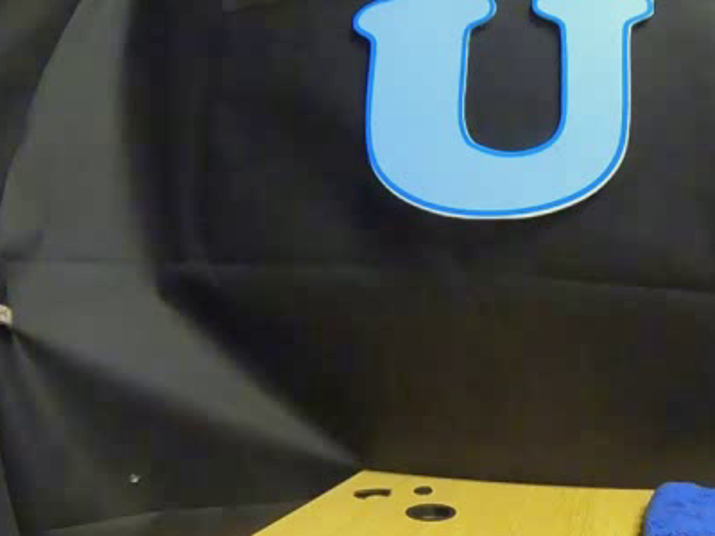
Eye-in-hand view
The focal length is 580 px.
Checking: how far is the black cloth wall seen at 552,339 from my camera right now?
23.0 inches
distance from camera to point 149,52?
27.3 inches
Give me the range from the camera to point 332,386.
26.7 inches
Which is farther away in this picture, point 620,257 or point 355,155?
point 355,155
